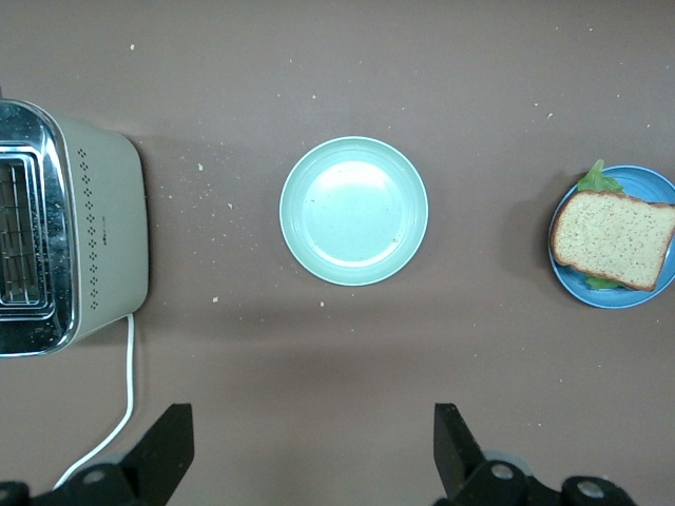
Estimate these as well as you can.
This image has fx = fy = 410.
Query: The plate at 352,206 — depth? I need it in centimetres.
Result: 56.0
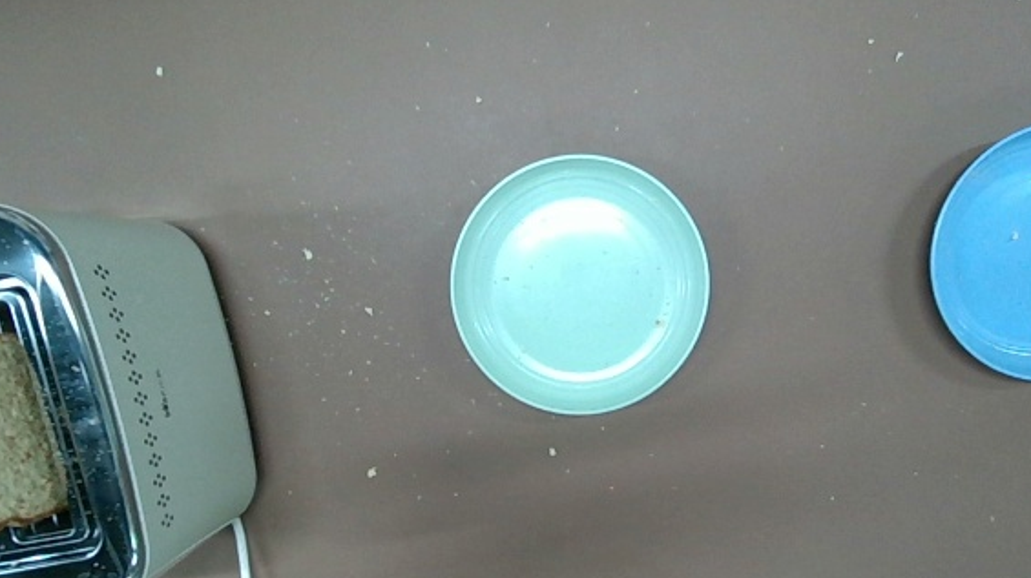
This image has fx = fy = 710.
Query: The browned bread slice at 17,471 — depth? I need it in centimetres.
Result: 40.4
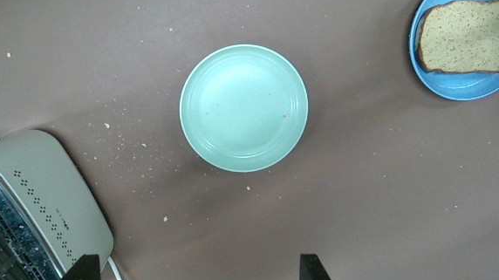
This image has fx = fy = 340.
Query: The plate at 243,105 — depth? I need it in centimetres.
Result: 53.6
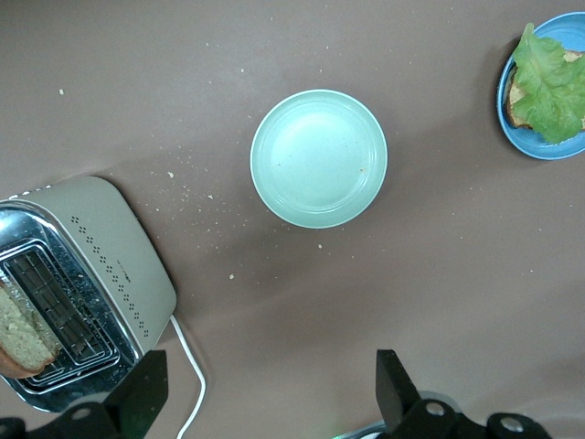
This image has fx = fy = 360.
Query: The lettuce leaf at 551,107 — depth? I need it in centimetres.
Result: 47.9
